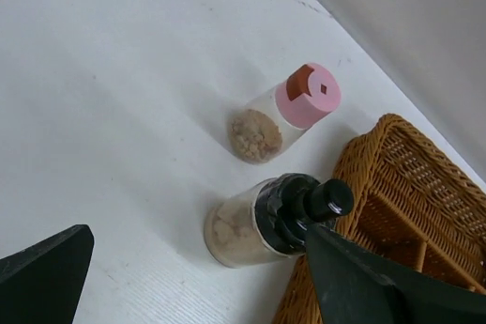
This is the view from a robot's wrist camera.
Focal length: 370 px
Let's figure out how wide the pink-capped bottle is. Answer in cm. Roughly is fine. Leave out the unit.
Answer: 5
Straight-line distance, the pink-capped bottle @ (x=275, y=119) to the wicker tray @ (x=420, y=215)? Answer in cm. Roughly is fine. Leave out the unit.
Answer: 28
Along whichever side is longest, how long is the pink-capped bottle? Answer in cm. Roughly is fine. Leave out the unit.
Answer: 12
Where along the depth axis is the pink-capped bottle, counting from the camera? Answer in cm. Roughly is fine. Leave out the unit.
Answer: 33
